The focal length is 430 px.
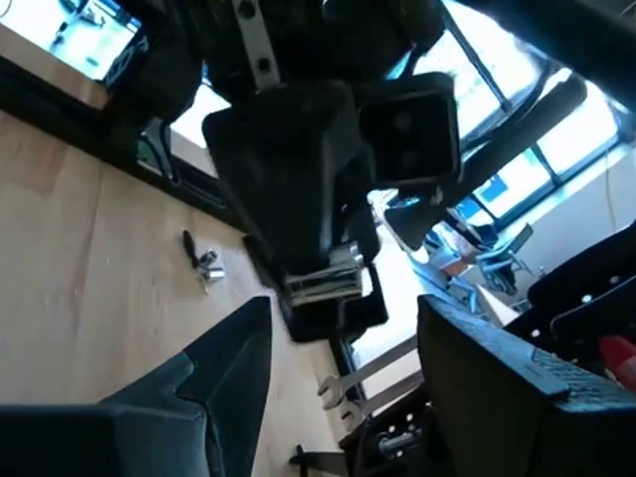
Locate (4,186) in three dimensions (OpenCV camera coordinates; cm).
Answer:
(-29.7, -5.0, 39.4)

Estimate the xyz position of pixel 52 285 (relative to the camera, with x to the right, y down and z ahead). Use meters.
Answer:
(-0.232, 0.041, 0.365)

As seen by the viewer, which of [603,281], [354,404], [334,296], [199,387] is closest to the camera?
[199,387]

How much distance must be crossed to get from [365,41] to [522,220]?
4.682m

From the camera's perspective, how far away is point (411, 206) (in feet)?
6.982

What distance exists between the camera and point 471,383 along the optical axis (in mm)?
77

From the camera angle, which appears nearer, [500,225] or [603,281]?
[603,281]

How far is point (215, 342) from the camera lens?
0.255ft

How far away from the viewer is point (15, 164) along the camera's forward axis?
42.0 centimetres

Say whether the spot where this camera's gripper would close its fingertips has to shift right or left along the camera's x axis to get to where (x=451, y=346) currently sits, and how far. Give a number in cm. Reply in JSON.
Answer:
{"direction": "right", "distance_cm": 1.8}

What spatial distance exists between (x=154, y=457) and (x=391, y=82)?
0.189m

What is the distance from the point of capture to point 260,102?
0.157 meters

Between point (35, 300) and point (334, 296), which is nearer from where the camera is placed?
point (334, 296)

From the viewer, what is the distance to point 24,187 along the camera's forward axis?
0.410 metres

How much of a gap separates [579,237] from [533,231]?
1.404 ft

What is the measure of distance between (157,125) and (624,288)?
20.74 inches

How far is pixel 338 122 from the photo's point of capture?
0.156 meters

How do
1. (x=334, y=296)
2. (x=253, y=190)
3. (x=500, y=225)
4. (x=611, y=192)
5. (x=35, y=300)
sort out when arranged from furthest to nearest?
(x=500, y=225) → (x=611, y=192) → (x=35, y=300) → (x=253, y=190) → (x=334, y=296)

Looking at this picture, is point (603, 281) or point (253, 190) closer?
point (253, 190)

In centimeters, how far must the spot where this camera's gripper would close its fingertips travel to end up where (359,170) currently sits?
10.1

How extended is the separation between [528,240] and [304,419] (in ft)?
13.976

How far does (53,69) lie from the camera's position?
0.569 metres

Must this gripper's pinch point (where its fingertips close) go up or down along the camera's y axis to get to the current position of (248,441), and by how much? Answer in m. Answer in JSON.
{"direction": "down", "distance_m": 0.020}

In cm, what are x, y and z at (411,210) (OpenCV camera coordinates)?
(45.5, -13.9, 211.3)

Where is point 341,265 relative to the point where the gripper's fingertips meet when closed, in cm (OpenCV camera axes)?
(-0.1, -1.1, 1.2)

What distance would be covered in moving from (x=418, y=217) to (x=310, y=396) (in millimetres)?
1638

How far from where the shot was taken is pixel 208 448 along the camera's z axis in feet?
0.194
